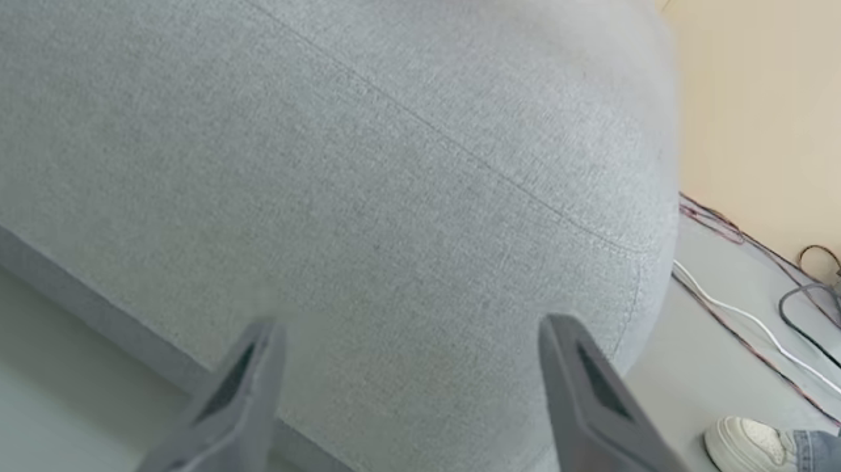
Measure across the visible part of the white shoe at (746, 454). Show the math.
Physical size ~ 10.1 cm
Opposite edges: (706, 450), (795, 460)
Size in the image = sqrt((795 - 706)**2 + (460 - 450)**2) = 90 px
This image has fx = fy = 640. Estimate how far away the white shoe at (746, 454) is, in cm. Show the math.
Depth = focal length * physical size / size in the image = 640 * 10.1 / 90 = 71.8 cm
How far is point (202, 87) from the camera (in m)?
0.34
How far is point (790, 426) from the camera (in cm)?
92.8
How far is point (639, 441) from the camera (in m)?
0.08
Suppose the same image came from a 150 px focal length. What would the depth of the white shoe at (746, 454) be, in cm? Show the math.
Depth = focal length * physical size / size in the image = 150 * 10.1 / 90 = 16.8 cm
